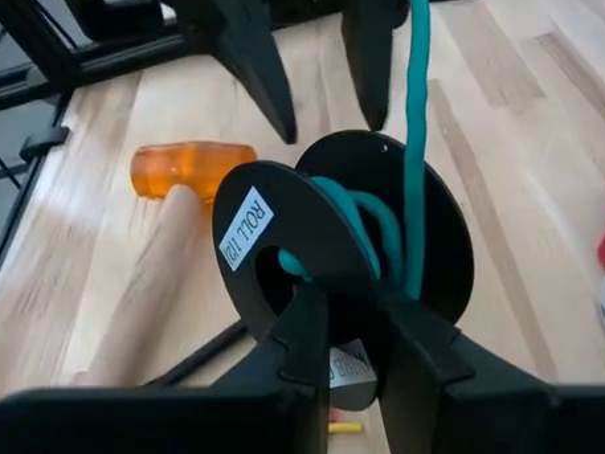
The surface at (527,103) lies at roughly 0.344 metres from the camera.
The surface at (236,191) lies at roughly 0.107 metres from the camera.
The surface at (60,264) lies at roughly 0.368 metres from the camera.
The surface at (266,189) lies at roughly 0.098 metres from the camera.
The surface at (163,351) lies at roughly 0.292 metres from the camera.
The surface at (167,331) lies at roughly 0.301 metres from the camera.
